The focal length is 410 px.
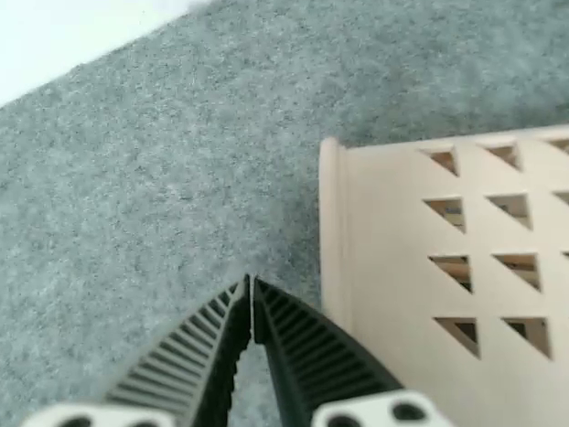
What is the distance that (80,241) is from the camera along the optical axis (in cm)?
20.7

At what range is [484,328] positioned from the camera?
0.127 meters

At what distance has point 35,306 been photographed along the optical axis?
20.5 cm

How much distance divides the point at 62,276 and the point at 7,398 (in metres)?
0.065

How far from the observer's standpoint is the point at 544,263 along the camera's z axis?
128mm

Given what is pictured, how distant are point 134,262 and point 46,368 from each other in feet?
0.220

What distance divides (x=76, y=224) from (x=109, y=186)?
2.5 centimetres

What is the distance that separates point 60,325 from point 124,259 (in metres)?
0.045

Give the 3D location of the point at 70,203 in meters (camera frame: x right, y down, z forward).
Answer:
(-0.109, -0.005, 0.211)

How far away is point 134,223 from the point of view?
203 millimetres

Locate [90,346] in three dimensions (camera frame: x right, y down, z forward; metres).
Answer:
(-0.093, 0.064, 0.199)

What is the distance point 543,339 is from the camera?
12.6cm

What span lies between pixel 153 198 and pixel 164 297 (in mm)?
48

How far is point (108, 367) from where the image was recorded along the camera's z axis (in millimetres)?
197

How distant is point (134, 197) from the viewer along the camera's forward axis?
0.205 meters

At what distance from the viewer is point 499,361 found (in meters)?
0.125

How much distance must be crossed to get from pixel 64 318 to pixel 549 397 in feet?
0.659

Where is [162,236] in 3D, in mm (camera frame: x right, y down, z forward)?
(-59, 11, 200)
